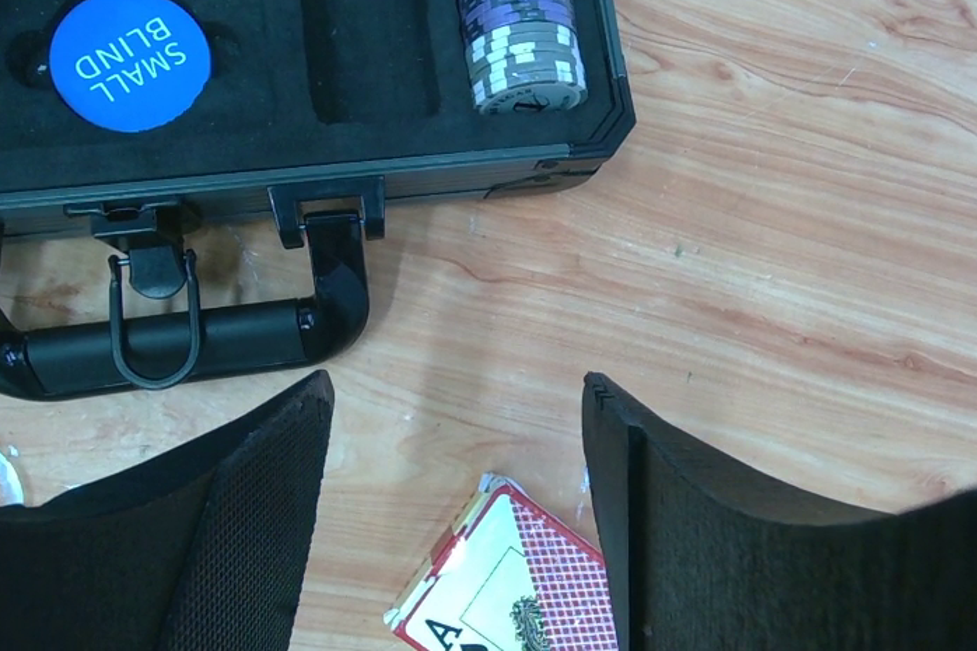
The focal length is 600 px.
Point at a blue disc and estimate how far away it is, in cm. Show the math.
Position in the image: (132, 56)
Endpoints: (58, 25), (197, 95)
Apparent size = √((197 - 58)² + (95 - 25)²) = 156 px
Real size ≈ 4.9 cm
Distance = focal length × real size / apparent size = 600 × 4.9 / 156 = 18.8 cm
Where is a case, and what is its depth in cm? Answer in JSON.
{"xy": [333, 126], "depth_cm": 19.2}
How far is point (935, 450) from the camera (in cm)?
27.3
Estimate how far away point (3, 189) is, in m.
0.174
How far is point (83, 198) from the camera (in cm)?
17.7
